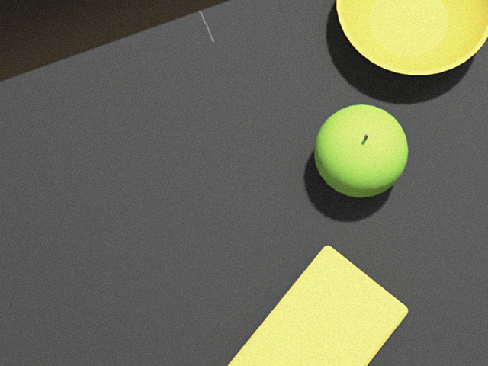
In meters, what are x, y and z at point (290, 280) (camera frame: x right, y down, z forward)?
(0.033, 0.070, 0.512)

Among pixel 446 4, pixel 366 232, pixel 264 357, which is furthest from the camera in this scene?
pixel 446 4

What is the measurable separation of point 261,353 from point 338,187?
124mm

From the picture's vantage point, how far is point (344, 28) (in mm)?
521

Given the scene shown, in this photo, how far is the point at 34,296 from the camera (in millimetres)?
518

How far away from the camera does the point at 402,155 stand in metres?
0.482

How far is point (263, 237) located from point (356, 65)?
15.2cm

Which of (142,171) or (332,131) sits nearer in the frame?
(332,131)

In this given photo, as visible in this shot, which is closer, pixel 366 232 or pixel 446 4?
pixel 366 232

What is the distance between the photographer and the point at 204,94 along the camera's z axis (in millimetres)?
550

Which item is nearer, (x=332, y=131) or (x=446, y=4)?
(x=332, y=131)

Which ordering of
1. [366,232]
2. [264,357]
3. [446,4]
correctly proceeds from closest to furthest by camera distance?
1. [264,357]
2. [366,232]
3. [446,4]

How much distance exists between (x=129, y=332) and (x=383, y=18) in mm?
307

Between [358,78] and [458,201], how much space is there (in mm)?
120

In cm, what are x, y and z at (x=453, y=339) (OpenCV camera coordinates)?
(14.7, 11.0, 49.6)

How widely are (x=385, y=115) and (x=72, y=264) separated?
0.819ft

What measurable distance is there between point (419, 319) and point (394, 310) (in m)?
0.034

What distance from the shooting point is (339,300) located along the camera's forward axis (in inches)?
18.93

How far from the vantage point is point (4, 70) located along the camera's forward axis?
1010 millimetres

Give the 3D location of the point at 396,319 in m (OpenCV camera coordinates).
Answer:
(0.102, 0.091, 0.476)

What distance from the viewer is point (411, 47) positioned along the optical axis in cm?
54.6

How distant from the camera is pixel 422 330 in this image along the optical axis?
0.499 m

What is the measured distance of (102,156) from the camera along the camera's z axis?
0.541m
